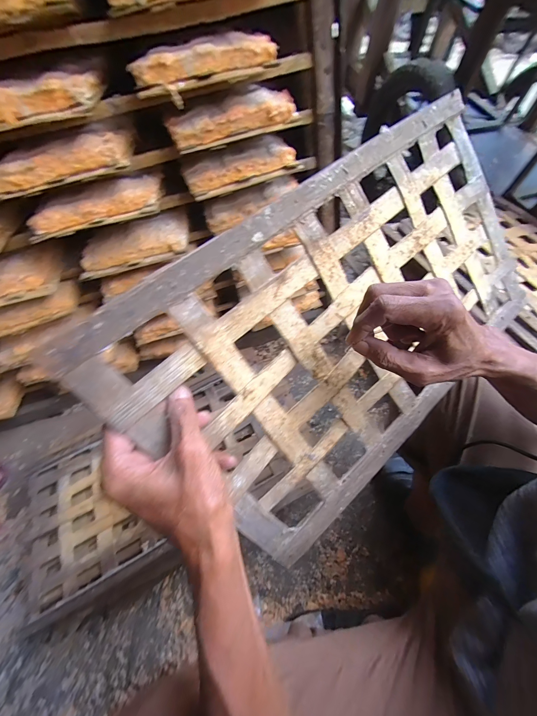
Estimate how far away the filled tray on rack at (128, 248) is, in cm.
61.5
